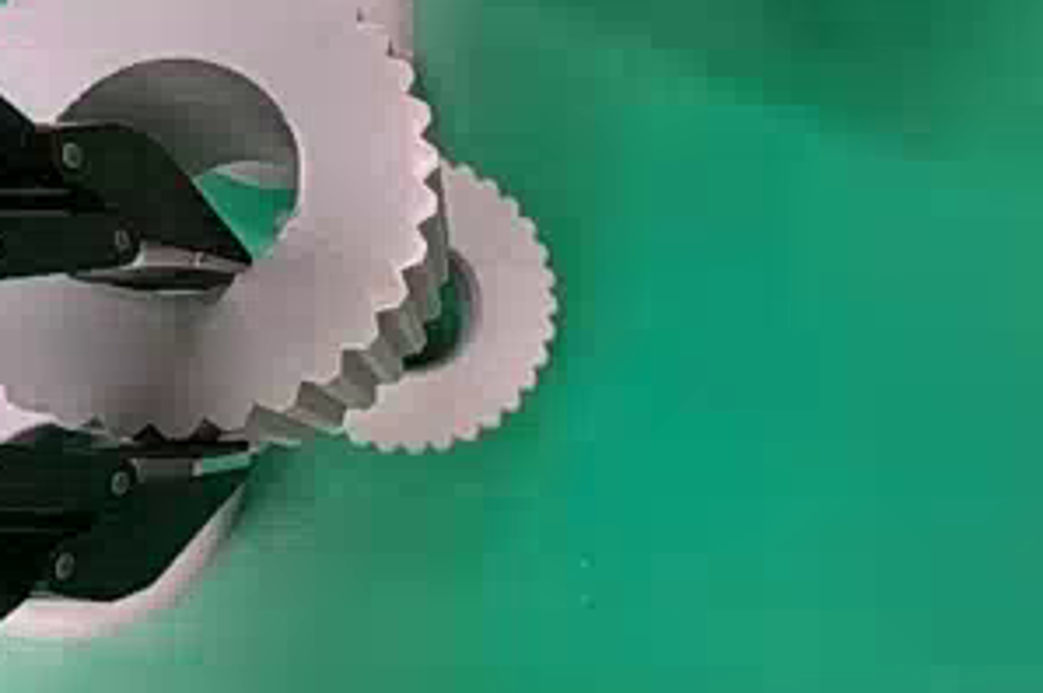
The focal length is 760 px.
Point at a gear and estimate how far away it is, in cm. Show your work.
Location: (453, 400)
Opposite edges: (425, 445), (517, 203)
Size in pixels = sqrt((517 - 425)^2 + (445 - 203)^2) = 259 px
True size: about 9.4 cm
Distance = focal length * true size / size in pixels = 760 * 9.4 / 259 = 27.6 cm
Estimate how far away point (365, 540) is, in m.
0.319
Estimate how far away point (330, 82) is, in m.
0.148
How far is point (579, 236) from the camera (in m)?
0.334
